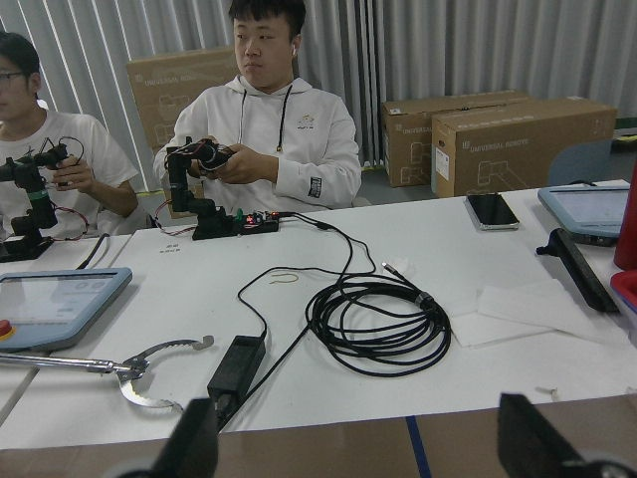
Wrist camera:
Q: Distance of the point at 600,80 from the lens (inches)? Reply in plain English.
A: The estimated depth of the point at 600,80 from the camera is 127.7 inches.
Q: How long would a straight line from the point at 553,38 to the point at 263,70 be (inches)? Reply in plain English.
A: Taking depth into account, the point at 553,38 and the point at 263,70 are 104.8 inches apart.
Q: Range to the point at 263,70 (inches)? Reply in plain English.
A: The camera's distance to the point at 263,70 comes out to 51.3 inches.
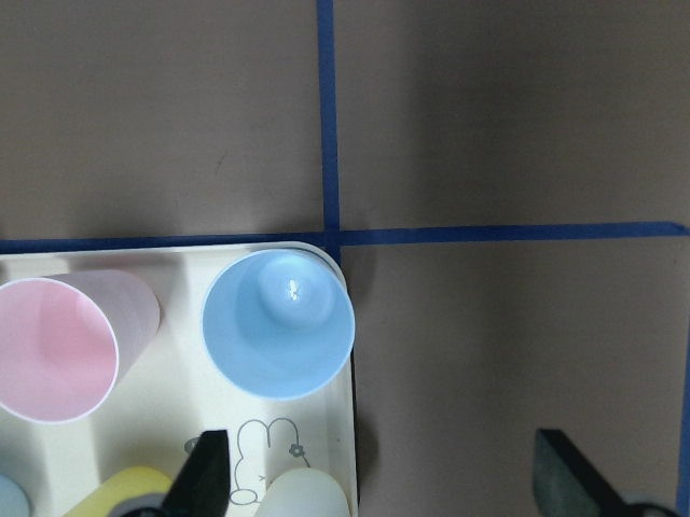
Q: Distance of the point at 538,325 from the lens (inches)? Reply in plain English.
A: The estimated depth of the point at 538,325 from the camera is 13.1 inches.
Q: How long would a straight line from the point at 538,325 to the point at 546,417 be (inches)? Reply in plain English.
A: Taking depth into account, the point at 538,325 and the point at 546,417 are 2.6 inches apart.
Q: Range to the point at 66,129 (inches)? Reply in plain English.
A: The camera's distance to the point at 66,129 comes out to 12.5 inches.
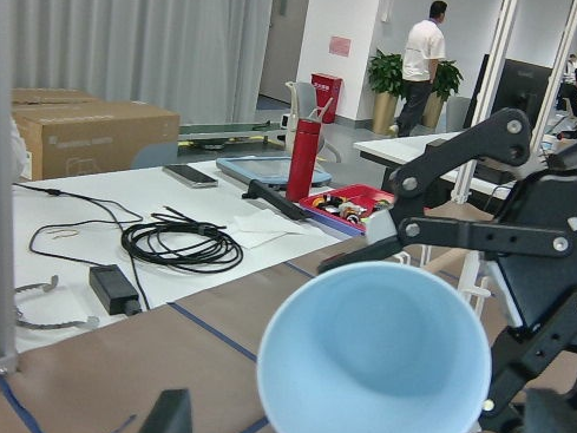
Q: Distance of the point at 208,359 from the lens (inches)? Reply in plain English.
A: The estimated depth of the point at 208,359 from the camera is 26.0 inches.
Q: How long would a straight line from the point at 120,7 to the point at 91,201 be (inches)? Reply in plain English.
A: Taking depth into account, the point at 120,7 and the point at 91,201 are 117.2 inches apart.
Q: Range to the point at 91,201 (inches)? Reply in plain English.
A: The camera's distance to the point at 91,201 comes out to 49.1 inches.
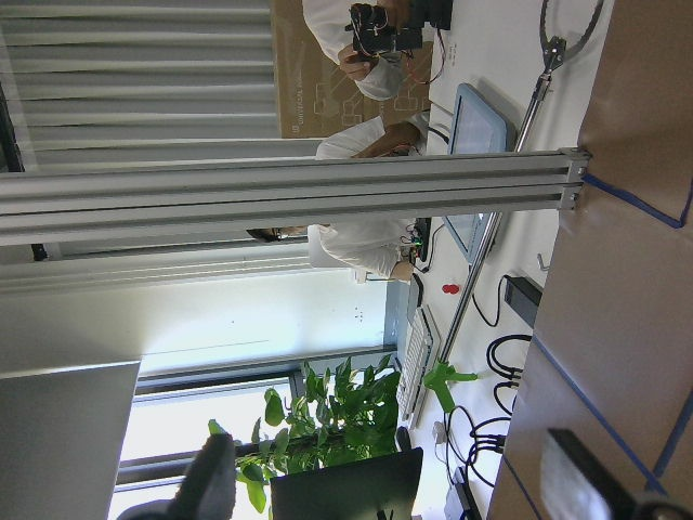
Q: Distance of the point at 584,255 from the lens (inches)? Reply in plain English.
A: The estimated depth of the point at 584,255 from the camera is 22.9 inches.
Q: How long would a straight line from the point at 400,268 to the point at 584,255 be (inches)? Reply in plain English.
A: Taking depth into account, the point at 400,268 and the point at 584,255 are 47.3 inches apart.
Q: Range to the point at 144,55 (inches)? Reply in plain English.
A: The camera's distance to the point at 144,55 comes out to 121.2 inches.
